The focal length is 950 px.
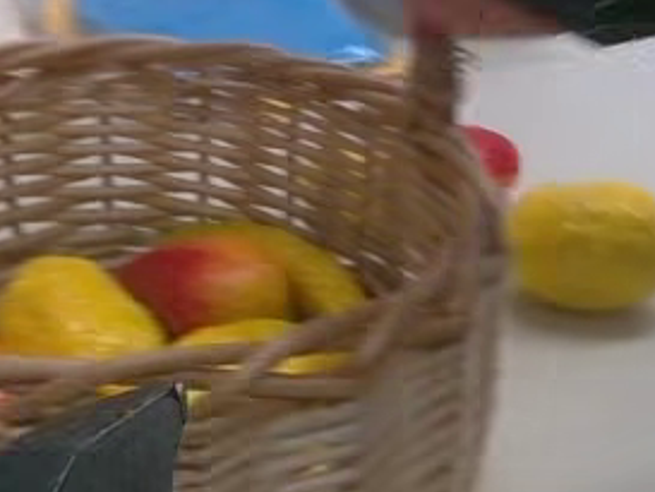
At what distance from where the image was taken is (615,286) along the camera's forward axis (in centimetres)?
37.7

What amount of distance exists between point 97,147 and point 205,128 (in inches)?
1.45

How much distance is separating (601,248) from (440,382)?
19.1cm

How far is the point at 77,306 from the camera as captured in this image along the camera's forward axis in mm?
299

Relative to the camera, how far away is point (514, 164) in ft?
1.446

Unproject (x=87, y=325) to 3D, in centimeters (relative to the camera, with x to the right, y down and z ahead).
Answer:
(-7.3, 2.5, 29.4)

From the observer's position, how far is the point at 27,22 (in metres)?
0.582

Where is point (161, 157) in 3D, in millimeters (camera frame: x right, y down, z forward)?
(-57, -30, 341)

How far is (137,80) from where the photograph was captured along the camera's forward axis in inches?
12.80

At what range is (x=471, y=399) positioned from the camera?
22.1 cm

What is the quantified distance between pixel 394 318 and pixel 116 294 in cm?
14.9

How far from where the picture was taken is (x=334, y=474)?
0.640ft

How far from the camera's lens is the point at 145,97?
330 mm

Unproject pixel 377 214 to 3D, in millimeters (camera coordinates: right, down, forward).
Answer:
(17, -10, 324)

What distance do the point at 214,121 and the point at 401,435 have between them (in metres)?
0.168

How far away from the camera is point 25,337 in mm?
292

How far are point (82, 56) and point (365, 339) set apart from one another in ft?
0.555
